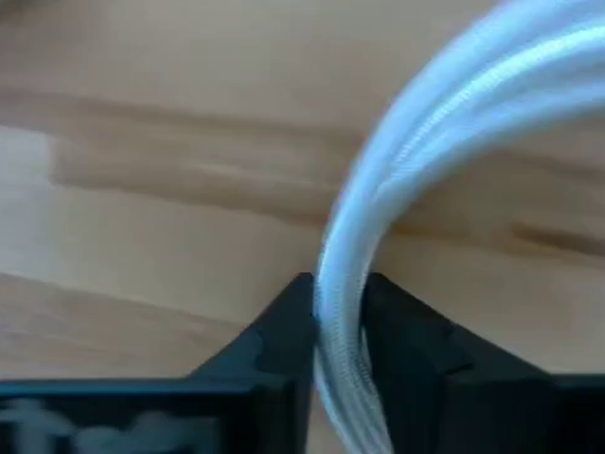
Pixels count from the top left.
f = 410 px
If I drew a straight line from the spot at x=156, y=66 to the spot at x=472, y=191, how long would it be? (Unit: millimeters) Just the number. 87
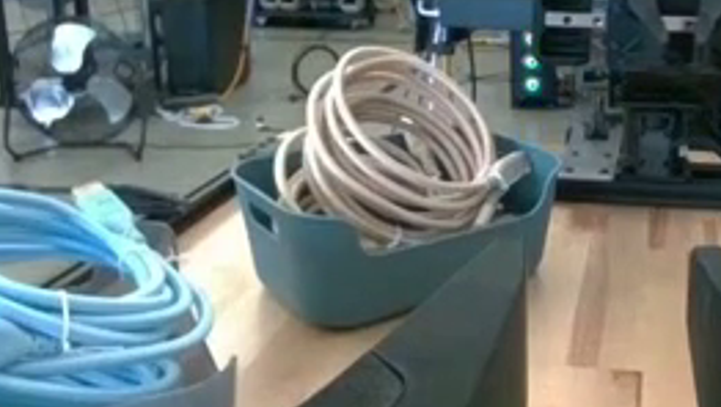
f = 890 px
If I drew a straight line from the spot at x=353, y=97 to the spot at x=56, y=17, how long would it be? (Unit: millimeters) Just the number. 3506
